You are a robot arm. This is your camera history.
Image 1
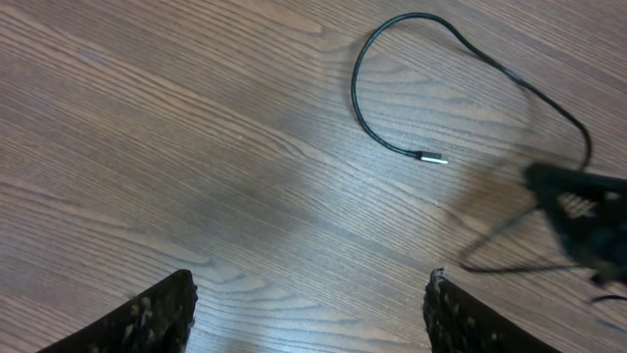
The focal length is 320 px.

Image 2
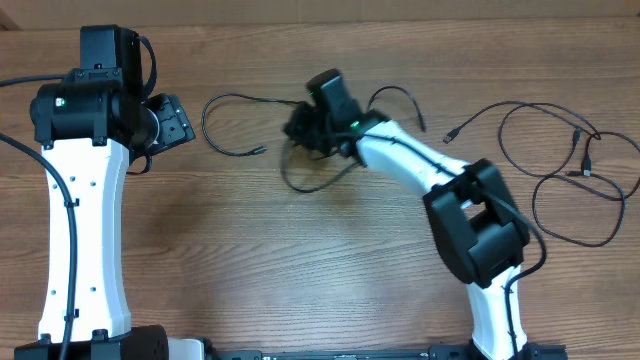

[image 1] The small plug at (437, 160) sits 301 millimetres from the gripper's fingertips.
